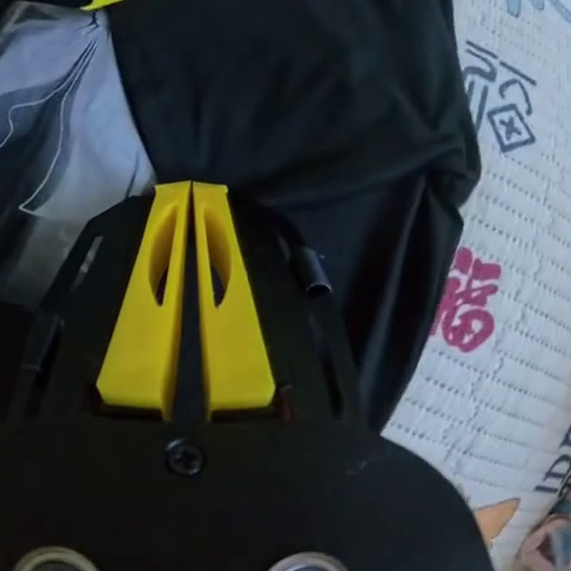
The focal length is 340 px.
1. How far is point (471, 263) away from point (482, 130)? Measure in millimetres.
around 74 millimetres
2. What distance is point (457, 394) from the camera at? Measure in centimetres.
around 17.8 centimetres
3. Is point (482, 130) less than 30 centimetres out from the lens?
yep
